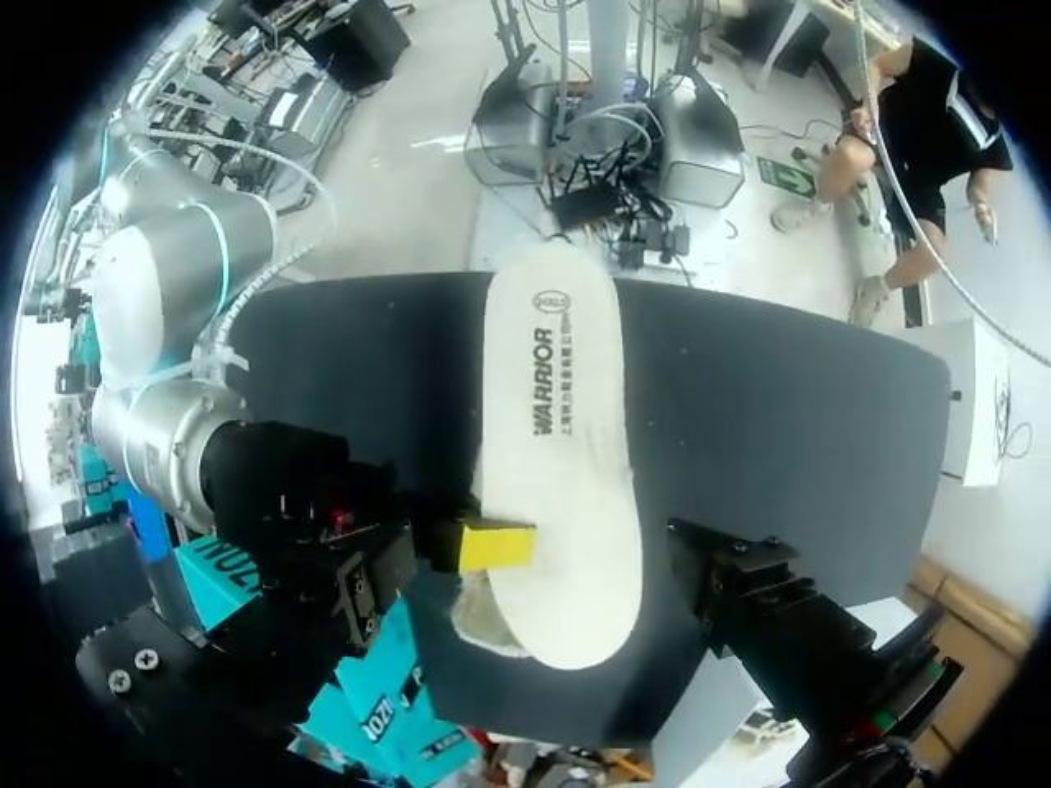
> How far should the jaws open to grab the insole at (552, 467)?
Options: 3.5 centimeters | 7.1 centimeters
7.1 centimeters
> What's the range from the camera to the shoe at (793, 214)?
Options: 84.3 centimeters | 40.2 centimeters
84.3 centimeters
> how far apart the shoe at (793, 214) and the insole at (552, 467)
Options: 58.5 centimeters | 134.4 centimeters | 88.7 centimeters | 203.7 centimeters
134.4 centimeters
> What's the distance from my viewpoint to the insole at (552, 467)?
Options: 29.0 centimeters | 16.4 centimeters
16.4 centimeters
